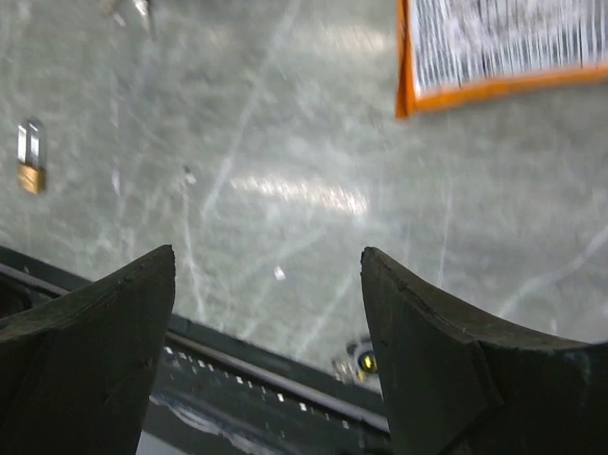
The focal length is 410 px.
To approach the padlock from its side facing toward the gripper, should you come in from the right or left, in the camera's view?
Answer: right
Starting from the centre of the picture, which direction leads away from the padlock, right or left?
Answer: right
